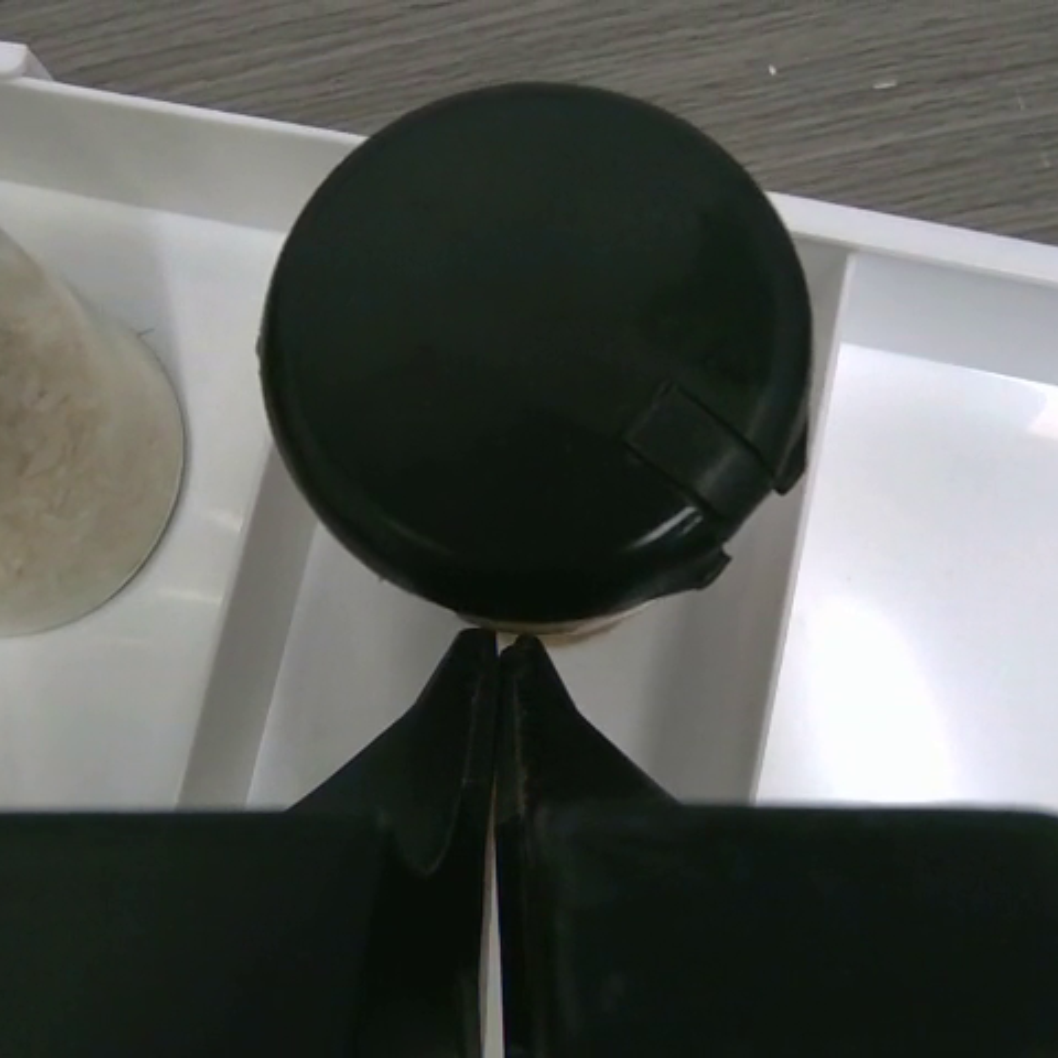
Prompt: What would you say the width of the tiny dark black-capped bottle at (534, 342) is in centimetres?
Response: 4.0 centimetres

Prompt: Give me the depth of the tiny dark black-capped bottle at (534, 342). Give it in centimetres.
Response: 6.9 centimetres

